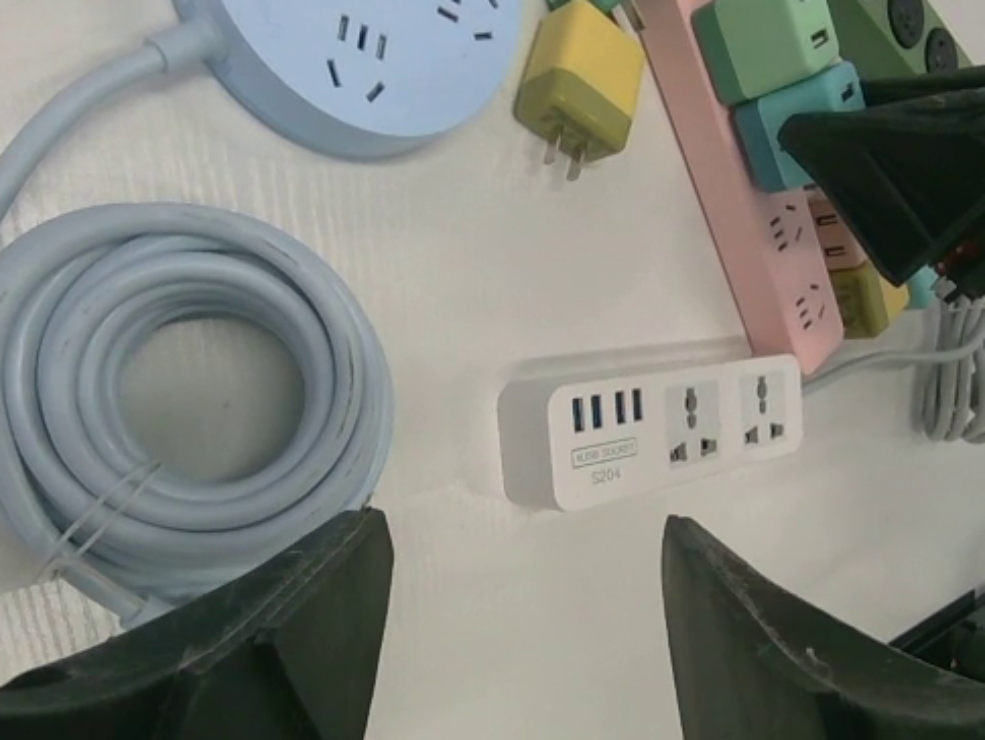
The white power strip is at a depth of 31.0 cm.
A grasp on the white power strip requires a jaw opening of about 4.7 cm.
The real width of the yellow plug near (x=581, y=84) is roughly 4.6 cm.
